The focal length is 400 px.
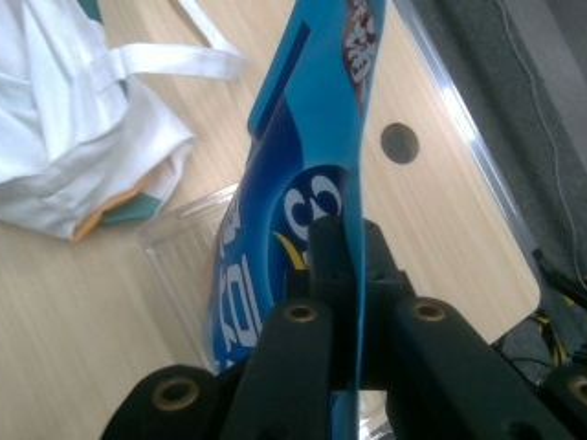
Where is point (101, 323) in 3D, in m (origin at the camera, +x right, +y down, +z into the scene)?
(-0.166, 0.090, 0.346)

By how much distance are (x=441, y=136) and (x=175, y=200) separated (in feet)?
1.053

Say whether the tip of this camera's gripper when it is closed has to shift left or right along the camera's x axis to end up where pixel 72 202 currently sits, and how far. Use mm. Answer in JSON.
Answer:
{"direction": "left", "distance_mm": 179}

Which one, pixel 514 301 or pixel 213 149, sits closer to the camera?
pixel 213 149

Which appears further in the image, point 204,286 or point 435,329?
point 204,286

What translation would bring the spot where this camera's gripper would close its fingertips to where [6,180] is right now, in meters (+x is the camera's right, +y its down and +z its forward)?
(-0.207, -0.035, 0.161)

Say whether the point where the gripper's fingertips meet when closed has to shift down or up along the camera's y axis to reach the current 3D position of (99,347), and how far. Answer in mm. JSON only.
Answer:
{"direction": "down", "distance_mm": 101}

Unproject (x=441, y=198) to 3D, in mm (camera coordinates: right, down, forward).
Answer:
(175, -25, 468)

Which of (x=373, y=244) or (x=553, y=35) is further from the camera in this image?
(x=553, y=35)

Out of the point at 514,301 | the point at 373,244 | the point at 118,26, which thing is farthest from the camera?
the point at 514,301

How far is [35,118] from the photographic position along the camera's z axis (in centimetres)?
33.2

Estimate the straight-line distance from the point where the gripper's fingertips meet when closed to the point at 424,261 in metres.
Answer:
0.366

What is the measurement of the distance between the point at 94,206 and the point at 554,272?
4.642 feet

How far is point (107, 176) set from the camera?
1.078ft

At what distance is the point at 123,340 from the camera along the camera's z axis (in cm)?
34.9

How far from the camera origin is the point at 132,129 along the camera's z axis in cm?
33.7

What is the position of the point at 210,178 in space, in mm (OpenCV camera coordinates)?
(-83, -41, 398)

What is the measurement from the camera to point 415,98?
1.581 feet

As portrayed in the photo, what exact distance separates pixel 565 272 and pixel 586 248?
0.463 feet

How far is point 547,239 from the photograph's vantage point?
1410 millimetres

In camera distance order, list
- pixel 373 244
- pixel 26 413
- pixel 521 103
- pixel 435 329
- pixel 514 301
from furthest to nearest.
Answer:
1. pixel 521 103
2. pixel 514 301
3. pixel 26 413
4. pixel 373 244
5. pixel 435 329

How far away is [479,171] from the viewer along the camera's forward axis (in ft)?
1.606

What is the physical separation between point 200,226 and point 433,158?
0.933 ft

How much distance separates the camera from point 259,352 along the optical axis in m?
0.062

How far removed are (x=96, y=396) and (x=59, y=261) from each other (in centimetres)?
12.0

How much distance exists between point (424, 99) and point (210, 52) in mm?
278

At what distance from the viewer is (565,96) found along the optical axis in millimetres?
1539
